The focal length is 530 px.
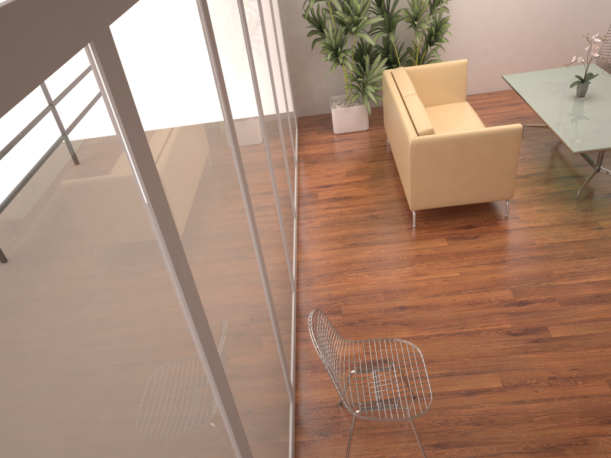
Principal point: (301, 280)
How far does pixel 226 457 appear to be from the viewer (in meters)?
1.51

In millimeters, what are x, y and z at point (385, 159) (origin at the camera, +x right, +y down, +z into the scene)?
(891, -1287, 5618)

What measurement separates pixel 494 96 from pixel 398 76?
201 cm

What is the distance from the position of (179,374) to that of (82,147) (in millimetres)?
552

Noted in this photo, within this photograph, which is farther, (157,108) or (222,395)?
(222,395)

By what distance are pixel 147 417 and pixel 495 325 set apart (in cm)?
300

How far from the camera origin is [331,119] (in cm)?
667

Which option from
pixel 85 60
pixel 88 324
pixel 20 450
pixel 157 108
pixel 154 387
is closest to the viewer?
pixel 20 450

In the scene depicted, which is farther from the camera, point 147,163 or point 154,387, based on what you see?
point 147,163

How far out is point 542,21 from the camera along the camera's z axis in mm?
6159

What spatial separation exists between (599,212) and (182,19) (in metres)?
4.01

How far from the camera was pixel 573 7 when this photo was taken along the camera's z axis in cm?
607

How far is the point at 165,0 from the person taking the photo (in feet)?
4.53

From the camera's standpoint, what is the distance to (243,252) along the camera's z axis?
2099 millimetres

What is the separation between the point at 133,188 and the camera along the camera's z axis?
103 centimetres

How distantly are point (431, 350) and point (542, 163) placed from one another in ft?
9.07

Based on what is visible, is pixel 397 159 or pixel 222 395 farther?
pixel 397 159

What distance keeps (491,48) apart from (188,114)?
599 cm

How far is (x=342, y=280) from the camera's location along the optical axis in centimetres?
411

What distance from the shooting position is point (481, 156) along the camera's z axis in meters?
4.15

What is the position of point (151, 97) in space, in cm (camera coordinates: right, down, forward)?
(-34, -41, 119)

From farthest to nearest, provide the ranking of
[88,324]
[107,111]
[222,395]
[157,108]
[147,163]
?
[222,395] > [157,108] > [147,163] > [107,111] > [88,324]

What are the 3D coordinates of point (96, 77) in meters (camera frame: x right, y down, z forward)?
(-0.36, -0.35, 0.91)
